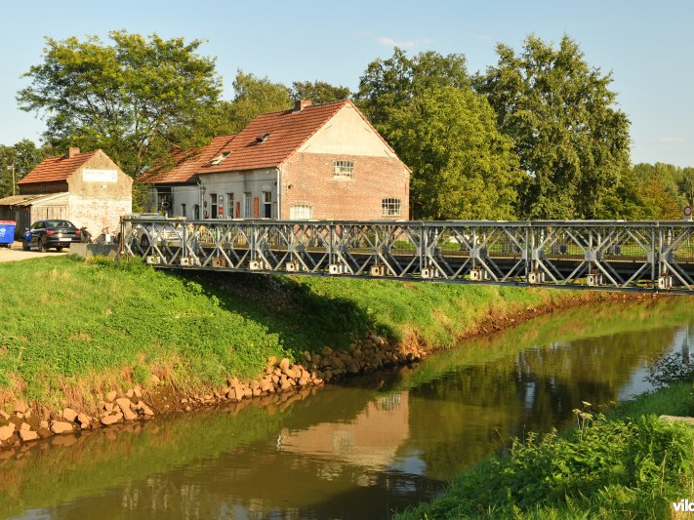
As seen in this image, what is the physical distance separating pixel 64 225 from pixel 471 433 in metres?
25.9

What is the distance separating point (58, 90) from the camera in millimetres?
54434

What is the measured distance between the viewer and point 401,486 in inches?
717

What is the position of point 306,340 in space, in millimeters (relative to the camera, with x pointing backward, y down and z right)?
(-29927, 2934, -1466)

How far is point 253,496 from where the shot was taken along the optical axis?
17.8 meters

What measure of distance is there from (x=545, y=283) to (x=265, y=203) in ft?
85.0

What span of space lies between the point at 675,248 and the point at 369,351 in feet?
45.9

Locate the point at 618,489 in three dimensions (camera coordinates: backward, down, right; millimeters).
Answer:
(-10356, 2923, 3458)

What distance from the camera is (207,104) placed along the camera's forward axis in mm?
57409

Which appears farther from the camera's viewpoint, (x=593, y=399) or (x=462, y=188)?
(x=462, y=188)

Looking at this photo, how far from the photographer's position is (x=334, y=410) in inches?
992

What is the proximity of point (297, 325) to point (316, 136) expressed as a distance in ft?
57.4

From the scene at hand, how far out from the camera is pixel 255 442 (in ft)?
72.2

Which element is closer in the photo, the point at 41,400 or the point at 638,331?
the point at 41,400

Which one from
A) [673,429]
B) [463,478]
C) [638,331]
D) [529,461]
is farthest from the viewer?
[638,331]

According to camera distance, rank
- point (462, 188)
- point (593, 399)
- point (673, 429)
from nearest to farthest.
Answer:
point (673, 429), point (593, 399), point (462, 188)

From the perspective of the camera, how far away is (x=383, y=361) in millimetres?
31282

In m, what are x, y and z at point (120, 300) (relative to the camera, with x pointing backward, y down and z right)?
(-27.99, 1.40, -7.74)

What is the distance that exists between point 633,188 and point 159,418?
188 ft

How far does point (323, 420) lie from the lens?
2414 cm

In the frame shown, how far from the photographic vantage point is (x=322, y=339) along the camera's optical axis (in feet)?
101

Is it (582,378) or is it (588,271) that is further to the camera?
(582,378)

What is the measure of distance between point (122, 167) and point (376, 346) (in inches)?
1183
